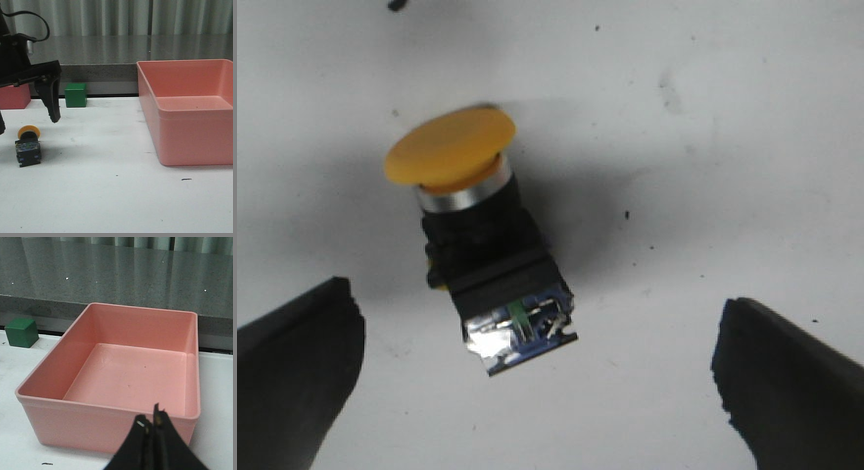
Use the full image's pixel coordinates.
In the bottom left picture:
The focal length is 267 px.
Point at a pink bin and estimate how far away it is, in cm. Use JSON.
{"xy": [111, 413], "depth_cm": 33.4}
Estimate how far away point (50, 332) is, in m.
0.676
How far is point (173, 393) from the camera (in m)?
0.506
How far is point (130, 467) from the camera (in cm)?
7.5
